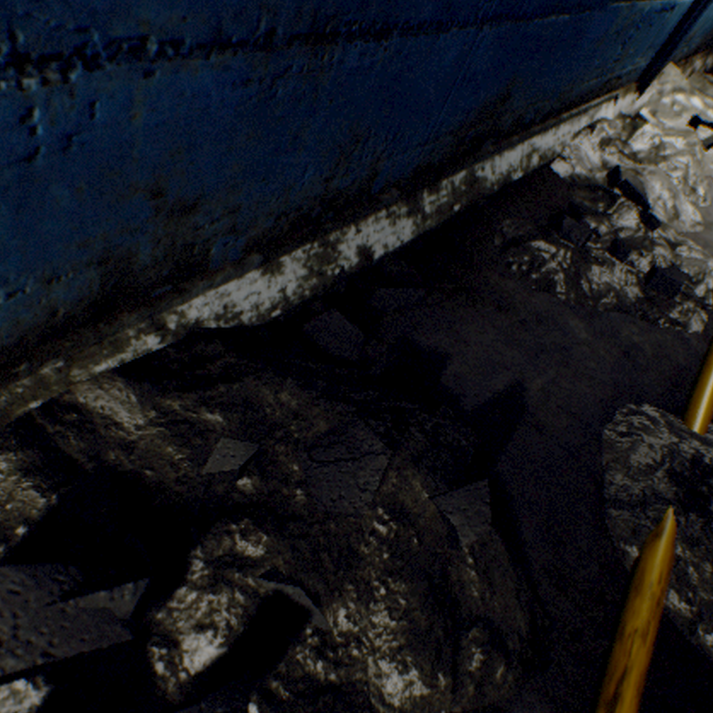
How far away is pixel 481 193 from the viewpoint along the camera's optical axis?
2095 mm

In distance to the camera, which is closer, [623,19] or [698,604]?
[698,604]

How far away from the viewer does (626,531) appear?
1330 mm

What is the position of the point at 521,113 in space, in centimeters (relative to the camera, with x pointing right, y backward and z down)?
(60, -209, -86)

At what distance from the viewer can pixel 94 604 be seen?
73cm

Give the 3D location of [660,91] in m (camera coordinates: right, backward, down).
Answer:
(1.98, -3.72, -1.68)

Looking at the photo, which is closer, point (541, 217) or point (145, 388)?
point (145, 388)

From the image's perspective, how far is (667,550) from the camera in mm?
1274

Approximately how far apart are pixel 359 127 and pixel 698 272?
1789mm

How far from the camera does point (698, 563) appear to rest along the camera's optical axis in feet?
4.16

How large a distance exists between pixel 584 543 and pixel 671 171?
8.00 ft

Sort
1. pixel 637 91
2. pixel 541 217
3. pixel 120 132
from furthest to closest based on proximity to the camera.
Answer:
1. pixel 637 91
2. pixel 541 217
3. pixel 120 132

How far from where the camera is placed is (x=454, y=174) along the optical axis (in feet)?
6.29

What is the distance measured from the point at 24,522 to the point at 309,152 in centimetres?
87

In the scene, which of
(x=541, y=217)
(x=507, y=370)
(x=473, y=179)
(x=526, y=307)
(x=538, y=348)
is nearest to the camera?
(x=507, y=370)

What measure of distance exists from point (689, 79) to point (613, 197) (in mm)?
3014

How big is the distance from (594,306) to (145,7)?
170 centimetres

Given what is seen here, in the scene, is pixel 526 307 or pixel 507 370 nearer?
pixel 507 370

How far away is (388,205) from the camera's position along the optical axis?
5.39ft

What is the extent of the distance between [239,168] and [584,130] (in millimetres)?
2297

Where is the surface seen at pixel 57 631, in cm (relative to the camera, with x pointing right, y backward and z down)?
(-40, -70, 37)

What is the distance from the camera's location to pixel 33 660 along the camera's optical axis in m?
0.69

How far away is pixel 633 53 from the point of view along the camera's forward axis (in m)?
2.82
